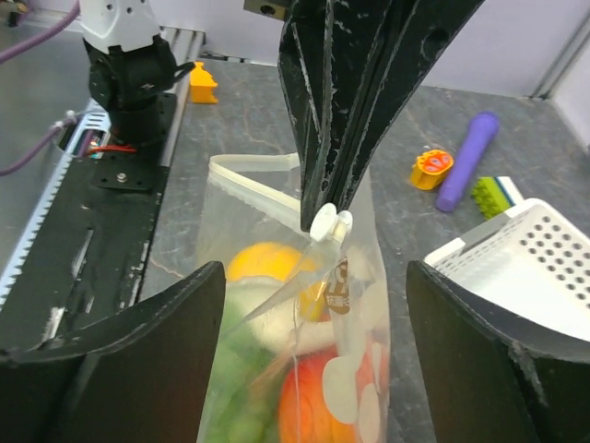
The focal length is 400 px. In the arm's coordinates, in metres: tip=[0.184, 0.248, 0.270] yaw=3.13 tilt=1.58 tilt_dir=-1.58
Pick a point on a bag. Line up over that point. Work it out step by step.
Bag: pixel (265, 391)
Spot straight below the gripper: (315, 267)
Gap right in the picture ~ -0.006 m
Gap up in the picture ~ -0.010 m
Picture right, in the arm's axes = (cos(yaw), sin(yaw)) = (cos(3.13), sin(3.13)) = (-1.000, 0.012)
Picture up, in the arm's axes = (-sin(yaw), cos(yaw)) = (-0.012, -1.000)
Move = gap right * picture right + gap up * picture up = -0.006 * (-1.000, 0.012) + (-0.010) * (-0.012, -1.000) = (0.006, 0.010) m
Target = tip + move = (0.184, 0.248) + (0.006, 0.010) = (0.190, 0.258) m
Length of the move = sqrt(0.006**2 + 0.010**2) = 0.012 m
Lined up before the move (within 0.02 m)? 0.012 < 0.02, so yes
